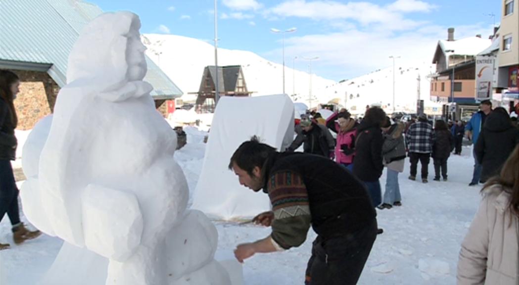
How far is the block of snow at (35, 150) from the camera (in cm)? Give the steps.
Opposite edges: (44, 117), (27, 178)
True size ≈ 39.0 cm
Size in the image = √((44 − 27)² + (178 − 117)²) = 63 px
Focal length ≈ 410 px
Distance = focal length × true size / size in the image = 410 × 39.0 / 63 = 253.8 cm
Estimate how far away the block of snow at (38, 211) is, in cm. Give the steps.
Opposite edges: (31, 177), (51, 236)
True size ≈ 33.6 cm
Size in the image = √((51 − 31)² + (236 − 177)²) = 62 px
Distance = focal length × true size / size in the image = 410 × 33.6 / 62 = 222.2 cm
